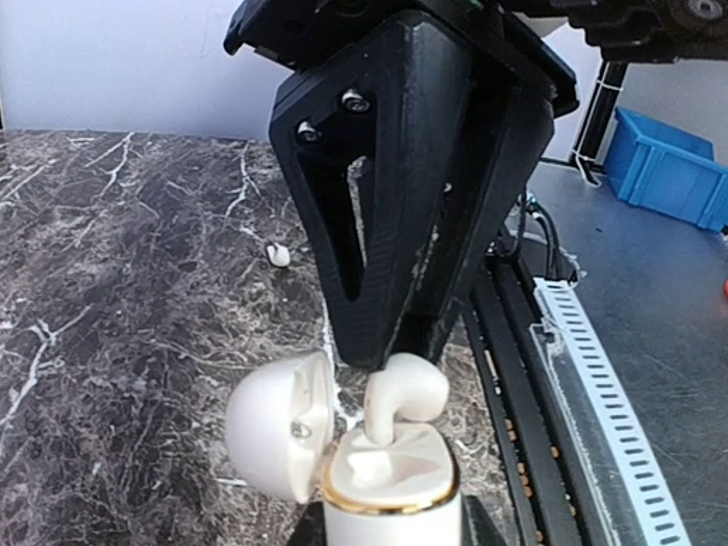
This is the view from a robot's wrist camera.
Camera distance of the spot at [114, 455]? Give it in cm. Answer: 25.5 centimetres.
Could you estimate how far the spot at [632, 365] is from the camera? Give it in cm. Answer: 37.7 centimetres.
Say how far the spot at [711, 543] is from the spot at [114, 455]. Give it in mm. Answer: 401 millimetres.
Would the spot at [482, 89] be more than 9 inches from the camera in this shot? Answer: Nope.
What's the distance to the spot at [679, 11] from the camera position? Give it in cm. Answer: 6.9 centimetres.
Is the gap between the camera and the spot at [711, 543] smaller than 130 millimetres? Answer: Nope.
